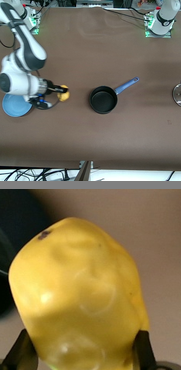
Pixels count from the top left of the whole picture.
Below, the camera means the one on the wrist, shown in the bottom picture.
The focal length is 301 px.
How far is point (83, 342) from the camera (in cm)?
13.5
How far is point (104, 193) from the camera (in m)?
0.325
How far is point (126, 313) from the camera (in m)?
0.139
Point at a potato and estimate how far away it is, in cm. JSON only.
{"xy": [78, 300], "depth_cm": 13.3}
